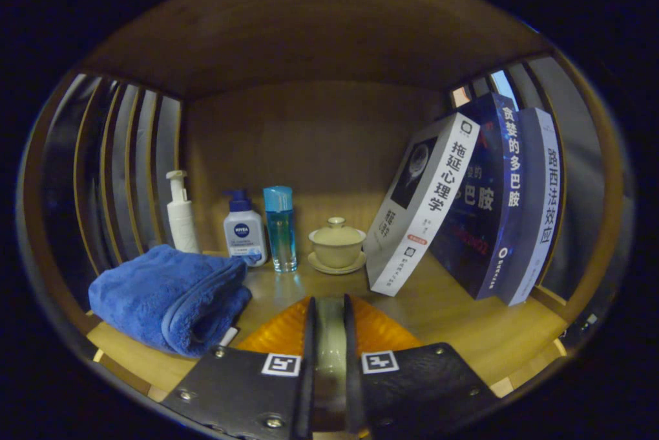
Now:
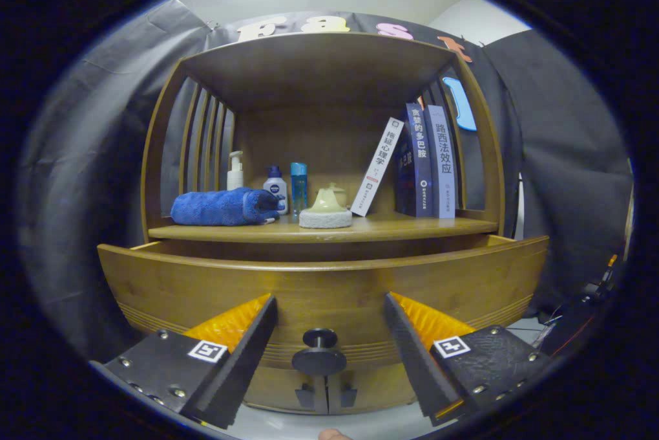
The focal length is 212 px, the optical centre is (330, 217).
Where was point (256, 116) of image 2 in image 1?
[213, 103]
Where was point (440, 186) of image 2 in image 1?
[530, 262]
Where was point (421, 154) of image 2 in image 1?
[513, 201]
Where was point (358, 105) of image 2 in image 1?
[376, 80]
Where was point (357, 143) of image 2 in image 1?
[376, 143]
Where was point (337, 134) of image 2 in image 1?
[343, 127]
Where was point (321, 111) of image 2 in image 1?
[315, 88]
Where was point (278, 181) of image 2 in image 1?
[246, 217]
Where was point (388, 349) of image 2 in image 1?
out of view
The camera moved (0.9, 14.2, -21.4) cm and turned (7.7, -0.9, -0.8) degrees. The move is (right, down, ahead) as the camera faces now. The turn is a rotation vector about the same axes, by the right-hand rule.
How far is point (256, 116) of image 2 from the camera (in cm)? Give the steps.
Same point in image 1: (213, 103)
Lens distortion: too large to triangulate
Depth ≈ 55.3 cm
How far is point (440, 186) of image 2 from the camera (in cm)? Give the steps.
Same point in image 1: (530, 262)
Lens distortion: too large to triangulate
Depth ≈ 33.9 cm
